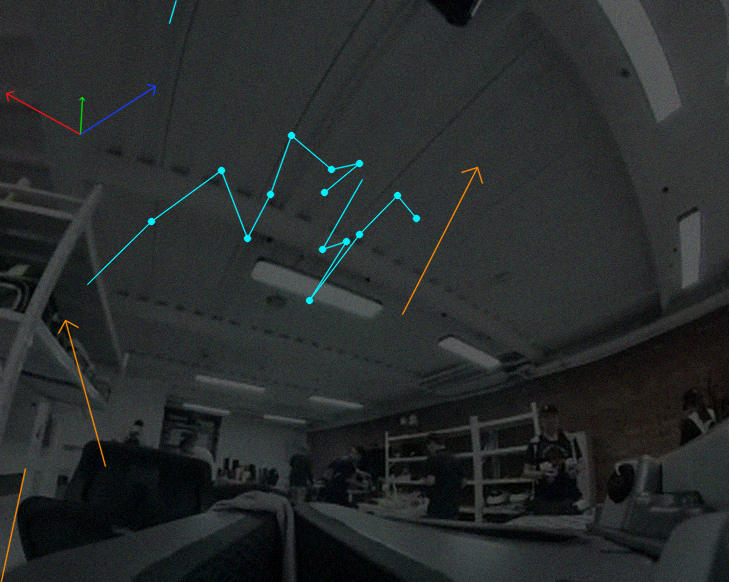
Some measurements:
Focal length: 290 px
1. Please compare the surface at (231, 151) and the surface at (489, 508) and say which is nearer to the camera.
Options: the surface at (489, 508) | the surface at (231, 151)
the surface at (231, 151)
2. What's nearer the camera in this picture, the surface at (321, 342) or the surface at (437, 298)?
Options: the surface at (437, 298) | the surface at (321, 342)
the surface at (437, 298)
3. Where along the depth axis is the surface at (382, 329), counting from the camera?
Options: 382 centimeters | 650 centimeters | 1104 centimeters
382 centimeters
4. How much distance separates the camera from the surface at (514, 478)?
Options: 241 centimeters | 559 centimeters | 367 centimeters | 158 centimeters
367 centimeters
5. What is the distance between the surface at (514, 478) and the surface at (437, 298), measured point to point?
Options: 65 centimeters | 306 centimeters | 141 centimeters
306 centimeters
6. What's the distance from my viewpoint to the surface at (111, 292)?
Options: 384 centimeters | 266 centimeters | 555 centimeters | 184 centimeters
266 centimeters
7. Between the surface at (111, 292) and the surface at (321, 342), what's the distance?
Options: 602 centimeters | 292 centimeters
292 centimeters
